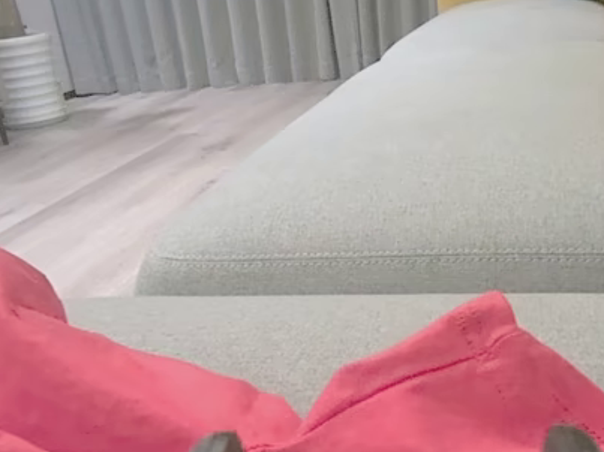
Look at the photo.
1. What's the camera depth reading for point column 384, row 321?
0.39m
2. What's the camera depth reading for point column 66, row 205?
2.24m
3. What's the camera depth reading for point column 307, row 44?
3.92m
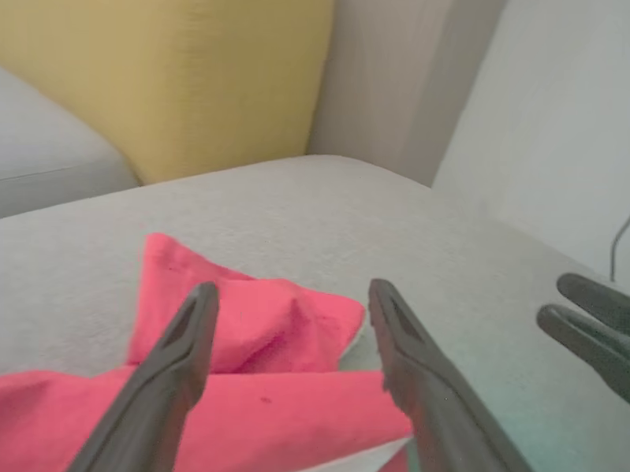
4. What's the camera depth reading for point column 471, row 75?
0.78m
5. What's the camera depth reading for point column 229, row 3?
0.49m
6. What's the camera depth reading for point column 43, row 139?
0.49m
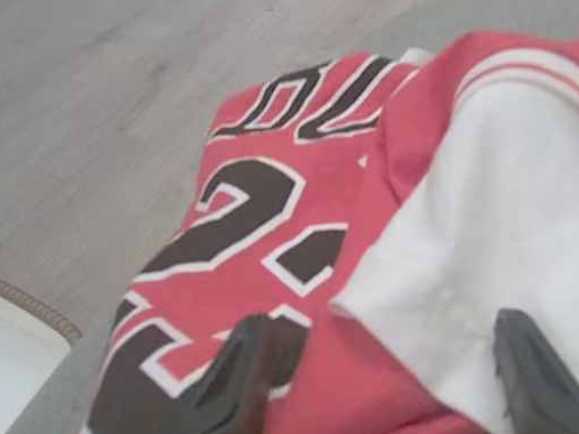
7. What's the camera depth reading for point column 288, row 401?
0.10m
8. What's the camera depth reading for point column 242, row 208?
0.16m
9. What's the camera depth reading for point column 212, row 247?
0.15m
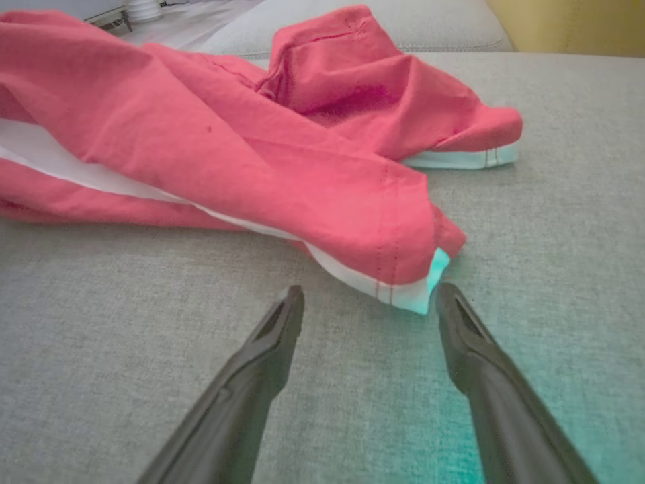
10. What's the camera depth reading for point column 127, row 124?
0.16m
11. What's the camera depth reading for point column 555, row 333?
0.10m
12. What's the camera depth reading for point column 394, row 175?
0.13m
